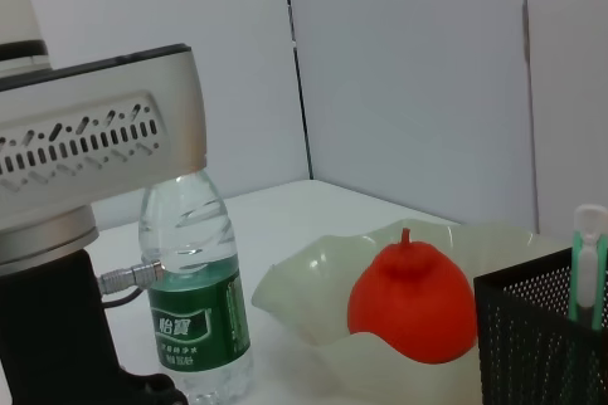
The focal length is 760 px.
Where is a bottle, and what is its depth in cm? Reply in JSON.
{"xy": [195, 292], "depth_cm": 45.9}
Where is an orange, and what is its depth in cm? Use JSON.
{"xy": [407, 297], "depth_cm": 48.6}
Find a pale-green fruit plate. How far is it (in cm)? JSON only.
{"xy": [307, 284], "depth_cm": 56.0}
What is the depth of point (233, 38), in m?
0.949
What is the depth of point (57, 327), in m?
0.289
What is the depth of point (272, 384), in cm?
50.0
